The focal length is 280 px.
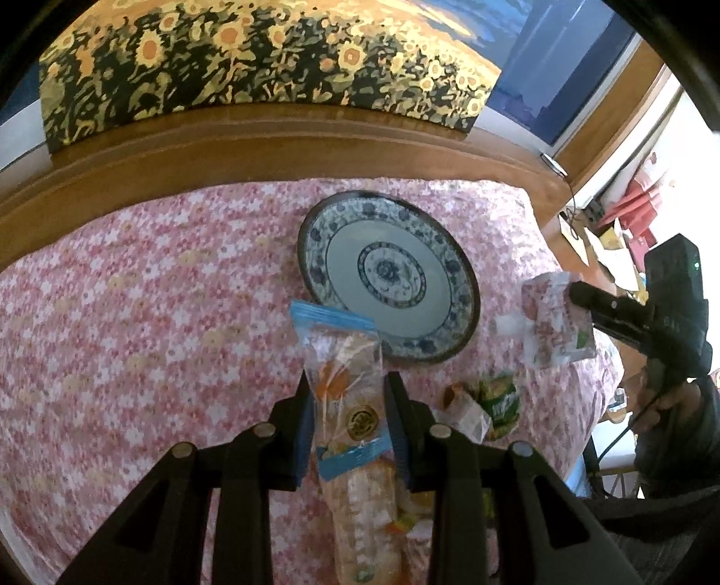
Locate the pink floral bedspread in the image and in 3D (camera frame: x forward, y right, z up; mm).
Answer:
(158, 293), at (161, -134, 9)

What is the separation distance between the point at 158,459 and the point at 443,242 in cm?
31.1

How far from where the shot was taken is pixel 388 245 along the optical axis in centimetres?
25.6

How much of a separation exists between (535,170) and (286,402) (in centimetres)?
60.7

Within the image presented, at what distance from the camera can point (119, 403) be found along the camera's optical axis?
0.122 m

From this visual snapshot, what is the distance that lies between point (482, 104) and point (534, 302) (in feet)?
0.986

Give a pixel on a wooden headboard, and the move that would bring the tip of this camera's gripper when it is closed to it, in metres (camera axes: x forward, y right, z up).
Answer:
[270,149], offset (0.061, -0.063, 0.163)

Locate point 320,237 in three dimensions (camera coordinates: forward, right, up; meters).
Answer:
(0.225, -0.023, 0.058)

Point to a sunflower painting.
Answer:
(248, 59)

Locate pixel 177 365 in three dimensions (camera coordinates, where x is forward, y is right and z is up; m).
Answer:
(0.149, -0.109, -0.038)

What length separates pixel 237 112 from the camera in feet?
0.562

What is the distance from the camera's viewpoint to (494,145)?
0.358m

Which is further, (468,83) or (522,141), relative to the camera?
(522,141)

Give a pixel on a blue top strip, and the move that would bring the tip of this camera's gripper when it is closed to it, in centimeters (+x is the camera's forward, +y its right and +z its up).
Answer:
(333, 316), offset (-0.5, -0.7, 3.0)

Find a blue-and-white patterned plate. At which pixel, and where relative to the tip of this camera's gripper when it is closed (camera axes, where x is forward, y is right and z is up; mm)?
[387, 275], offset (108, 35, 62)

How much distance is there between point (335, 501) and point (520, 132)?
0.695 metres

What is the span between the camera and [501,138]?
1.356 ft

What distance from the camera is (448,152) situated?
281mm

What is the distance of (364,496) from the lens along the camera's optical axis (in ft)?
0.413

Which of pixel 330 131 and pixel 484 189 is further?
pixel 484 189

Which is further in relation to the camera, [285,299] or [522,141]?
[522,141]

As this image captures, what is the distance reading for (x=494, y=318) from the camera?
0.259 meters
